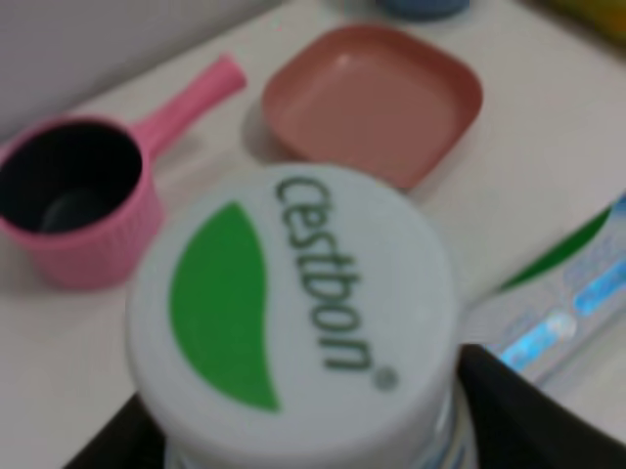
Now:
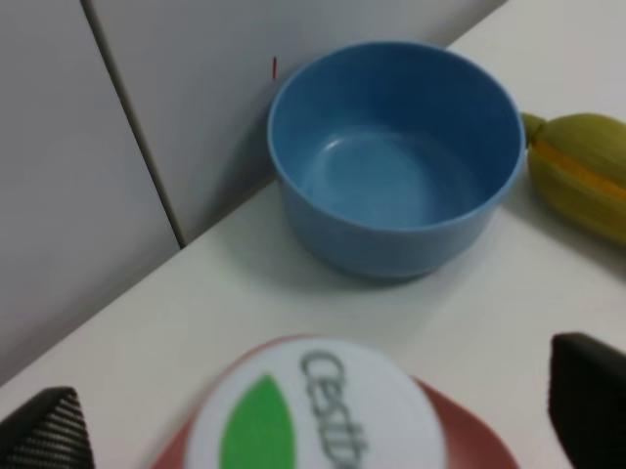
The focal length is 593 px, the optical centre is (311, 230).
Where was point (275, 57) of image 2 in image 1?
out of view
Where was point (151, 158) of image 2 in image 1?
out of view
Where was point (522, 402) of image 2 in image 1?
[493, 84]
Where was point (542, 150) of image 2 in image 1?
out of view
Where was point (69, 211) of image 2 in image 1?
out of view
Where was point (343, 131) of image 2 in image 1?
out of view
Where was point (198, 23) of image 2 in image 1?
out of view
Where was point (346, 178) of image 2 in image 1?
out of view
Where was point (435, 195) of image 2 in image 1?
out of view
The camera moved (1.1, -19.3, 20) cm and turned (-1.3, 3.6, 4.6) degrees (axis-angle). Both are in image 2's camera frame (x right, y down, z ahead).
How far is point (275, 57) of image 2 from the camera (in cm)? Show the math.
Same point in image 1: out of view, so can't triangulate
Depth by eye ≈ 25.9 cm
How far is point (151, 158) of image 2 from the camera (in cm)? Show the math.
Same point in image 1: out of view, so can't triangulate
Depth by eye ≈ 23.9 cm
